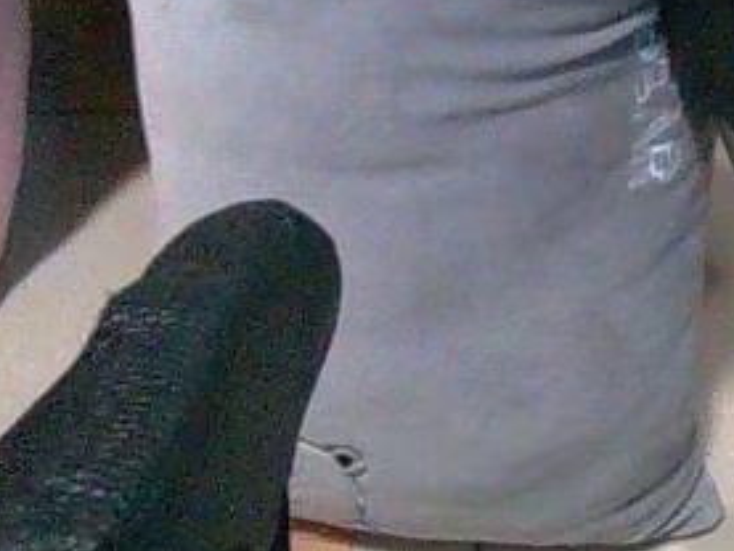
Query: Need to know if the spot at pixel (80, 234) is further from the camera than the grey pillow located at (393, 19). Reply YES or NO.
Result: YES.
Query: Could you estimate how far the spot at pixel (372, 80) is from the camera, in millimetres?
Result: 337 millimeters.
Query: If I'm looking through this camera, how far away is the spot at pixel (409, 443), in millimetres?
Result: 450 millimeters.
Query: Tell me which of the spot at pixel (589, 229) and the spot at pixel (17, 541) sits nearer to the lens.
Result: The spot at pixel (17, 541).
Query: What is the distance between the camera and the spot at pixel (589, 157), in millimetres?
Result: 368 millimeters.
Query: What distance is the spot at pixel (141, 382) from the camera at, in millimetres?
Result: 72 millimeters.
